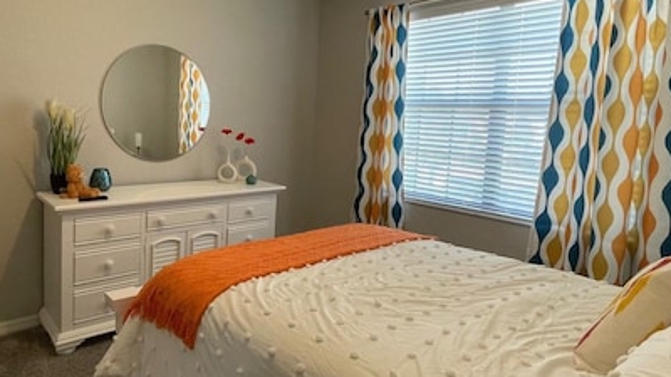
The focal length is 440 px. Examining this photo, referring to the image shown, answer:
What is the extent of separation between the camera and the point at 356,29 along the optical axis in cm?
367

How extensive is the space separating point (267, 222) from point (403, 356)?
2136 millimetres

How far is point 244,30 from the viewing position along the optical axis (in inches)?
131

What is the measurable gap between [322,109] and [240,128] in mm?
857

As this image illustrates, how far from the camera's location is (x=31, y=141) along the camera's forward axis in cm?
227

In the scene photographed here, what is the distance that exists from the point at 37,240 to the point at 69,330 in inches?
23.6

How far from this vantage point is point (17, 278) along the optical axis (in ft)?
7.69

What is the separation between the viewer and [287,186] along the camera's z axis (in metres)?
3.89

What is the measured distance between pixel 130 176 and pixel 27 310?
1.00m

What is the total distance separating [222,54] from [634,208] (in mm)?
2707

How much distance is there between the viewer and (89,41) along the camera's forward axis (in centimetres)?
245

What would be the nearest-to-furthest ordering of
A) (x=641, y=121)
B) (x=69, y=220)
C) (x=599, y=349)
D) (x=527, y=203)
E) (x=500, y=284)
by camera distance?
(x=599, y=349) → (x=500, y=284) → (x=69, y=220) → (x=641, y=121) → (x=527, y=203)

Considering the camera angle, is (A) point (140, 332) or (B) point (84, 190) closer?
(A) point (140, 332)

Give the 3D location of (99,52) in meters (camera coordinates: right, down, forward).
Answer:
(-1.49, -0.86, 2.51)

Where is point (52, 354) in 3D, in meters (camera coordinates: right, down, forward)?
(-1.52, 0.89, 2.19)

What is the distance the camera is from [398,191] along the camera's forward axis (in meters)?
3.46

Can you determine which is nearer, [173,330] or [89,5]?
[173,330]

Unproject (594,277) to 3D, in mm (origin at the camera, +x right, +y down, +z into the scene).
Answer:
(1350, 462, 2674)

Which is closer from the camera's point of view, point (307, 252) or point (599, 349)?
point (599, 349)

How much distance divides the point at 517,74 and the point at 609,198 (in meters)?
0.89

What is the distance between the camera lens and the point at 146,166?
287 centimetres

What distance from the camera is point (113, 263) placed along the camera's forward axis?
2.32 m

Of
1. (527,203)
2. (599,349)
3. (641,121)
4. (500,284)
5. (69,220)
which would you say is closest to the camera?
(599,349)
